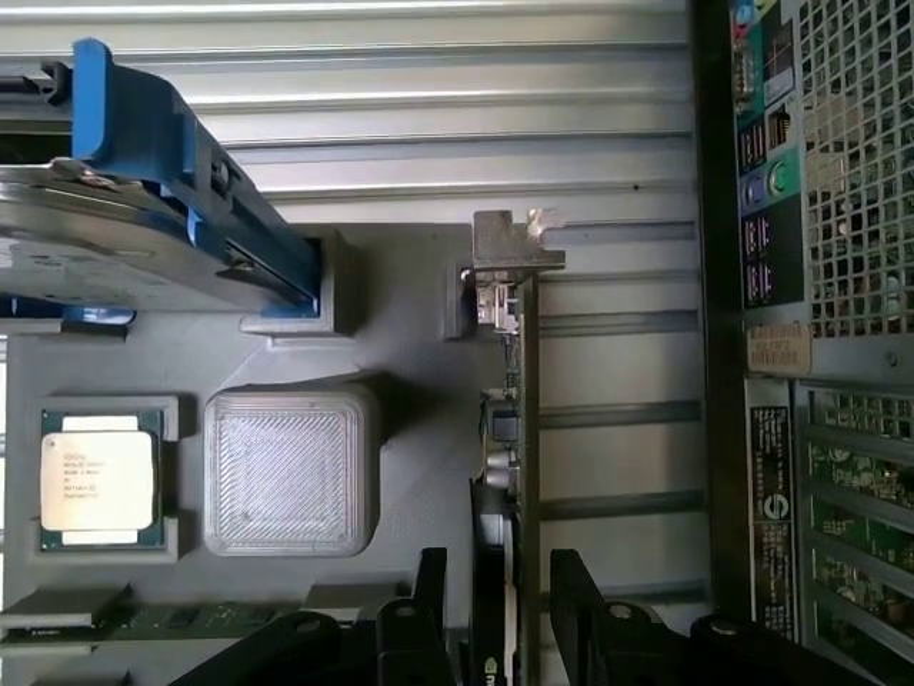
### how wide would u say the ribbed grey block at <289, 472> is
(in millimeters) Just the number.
29

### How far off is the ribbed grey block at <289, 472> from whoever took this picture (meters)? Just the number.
0.093

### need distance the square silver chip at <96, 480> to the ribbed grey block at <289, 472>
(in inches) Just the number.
6.6

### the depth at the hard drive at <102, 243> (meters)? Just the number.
0.114

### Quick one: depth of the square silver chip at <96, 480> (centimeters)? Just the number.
21.4

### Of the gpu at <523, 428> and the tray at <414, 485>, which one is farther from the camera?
tray

